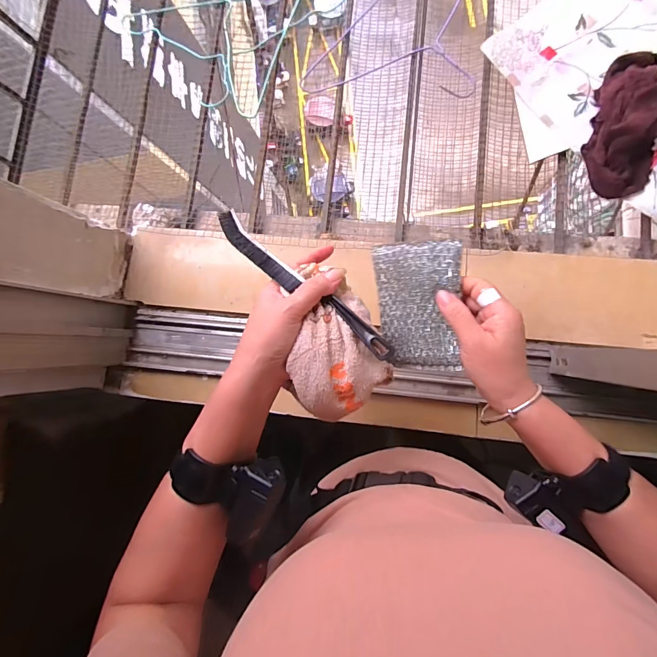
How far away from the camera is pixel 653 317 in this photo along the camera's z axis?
0.453 metres

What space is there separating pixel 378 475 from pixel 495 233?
354 mm

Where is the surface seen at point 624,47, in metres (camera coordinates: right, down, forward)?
(0.410, -0.391, 0.459)

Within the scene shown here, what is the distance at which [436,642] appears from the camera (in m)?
0.186

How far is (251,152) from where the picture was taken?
55.2cm

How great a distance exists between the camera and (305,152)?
54.4 cm

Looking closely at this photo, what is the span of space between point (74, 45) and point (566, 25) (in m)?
0.823

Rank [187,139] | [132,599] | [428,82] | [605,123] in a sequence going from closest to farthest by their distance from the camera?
[132,599]
[605,123]
[428,82]
[187,139]

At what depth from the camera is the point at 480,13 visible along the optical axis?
0.507 metres

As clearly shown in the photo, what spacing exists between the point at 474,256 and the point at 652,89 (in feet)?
0.963

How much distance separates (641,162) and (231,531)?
626mm

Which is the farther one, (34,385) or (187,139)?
(187,139)

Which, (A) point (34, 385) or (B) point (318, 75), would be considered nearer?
(A) point (34, 385)

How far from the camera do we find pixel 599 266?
18.28 inches

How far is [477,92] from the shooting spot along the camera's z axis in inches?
20.31

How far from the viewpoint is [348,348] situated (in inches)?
12.87

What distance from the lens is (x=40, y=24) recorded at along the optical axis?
607mm

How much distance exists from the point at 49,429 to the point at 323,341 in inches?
19.08

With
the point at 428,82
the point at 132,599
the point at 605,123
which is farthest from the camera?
the point at 428,82

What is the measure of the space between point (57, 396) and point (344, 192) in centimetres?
51.7

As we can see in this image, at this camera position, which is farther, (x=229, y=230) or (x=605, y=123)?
(x=605, y=123)

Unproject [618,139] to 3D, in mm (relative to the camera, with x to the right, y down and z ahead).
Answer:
(371, -244, 435)

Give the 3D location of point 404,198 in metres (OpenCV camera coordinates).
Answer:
(0.113, -0.194, 0.525)
